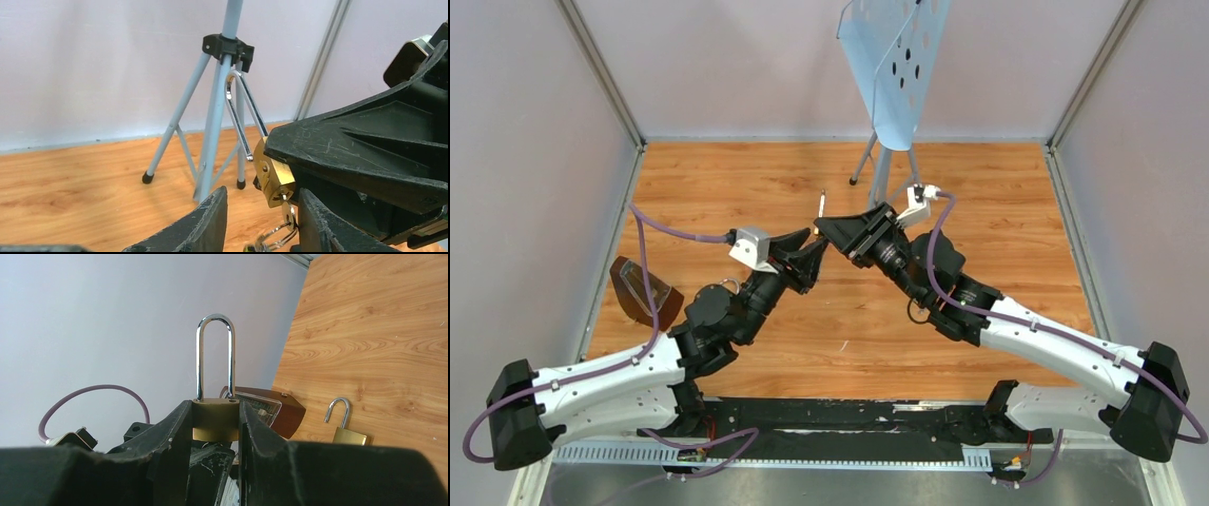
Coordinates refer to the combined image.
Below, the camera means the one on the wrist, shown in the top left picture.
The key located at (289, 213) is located 2.1cm from the end effector's fingertips.
